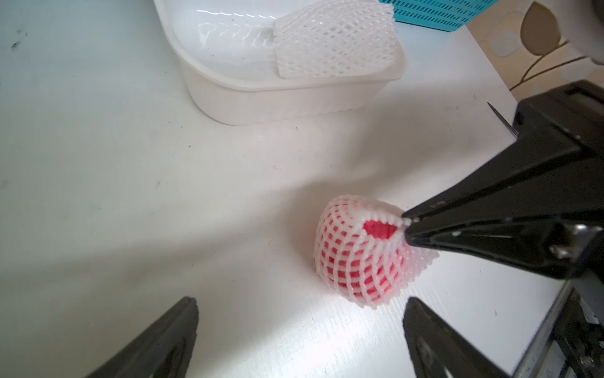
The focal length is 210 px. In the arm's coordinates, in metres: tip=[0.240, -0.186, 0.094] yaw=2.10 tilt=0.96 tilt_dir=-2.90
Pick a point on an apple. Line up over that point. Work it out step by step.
Apple: at (379, 229)
Where the gripper would land: (262, 300)
Error right in the image ~ 0.066 m
Error up in the image ~ 0.043 m
Image right, in the arm's axes = (cos(yaw), sin(yaw)) = (cos(2.10), sin(2.10)) = (-0.505, 0.863)
Image up, in the arm's axes = (-sin(yaw), cos(yaw)) = (-0.863, -0.505)
Move = error right * image right + error up * image up = 0.066 * (-0.505, 0.863) + 0.043 * (-0.863, -0.505) = (-0.070, 0.035) m
Target = tip + move = (0.240, -0.186) + (-0.070, 0.035) = (0.170, -0.151) m
Length of the move = sqrt((-0.070)**2 + 0.035**2) = 0.078 m
Already lined up (within 0.02 m)? 0.078 >= 0.02, so no
